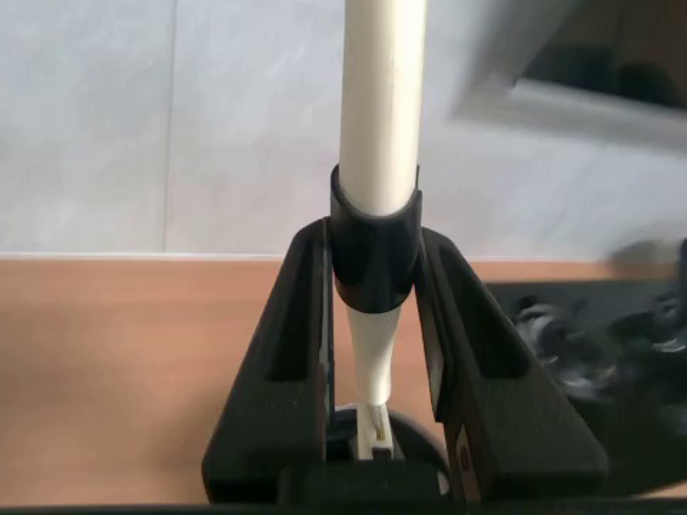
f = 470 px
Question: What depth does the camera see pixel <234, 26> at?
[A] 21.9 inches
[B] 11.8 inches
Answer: [A]

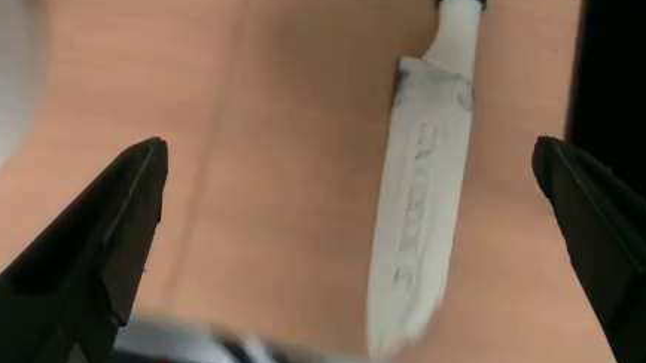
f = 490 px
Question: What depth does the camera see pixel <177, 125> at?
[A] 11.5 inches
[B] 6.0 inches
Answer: [A]

